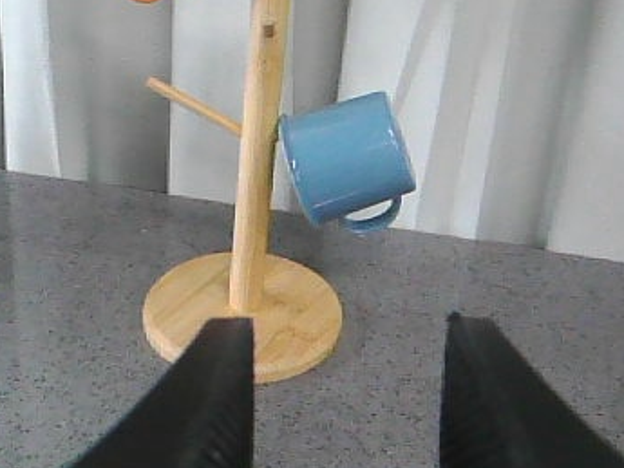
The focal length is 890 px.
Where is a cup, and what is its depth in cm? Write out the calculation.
Pixel: (346, 156)
Edges: (294, 183), (405, 151)
Size in the image = √((405 - 294)² + (183 - 151)²) = 116 px
True size ≈ 6.9 cm
Distance = focal length × true size / size in the image = 890 × 6.9 / 116 = 52.9 cm
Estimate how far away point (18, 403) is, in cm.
51.2
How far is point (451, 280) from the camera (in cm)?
67.5
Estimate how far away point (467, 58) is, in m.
0.67
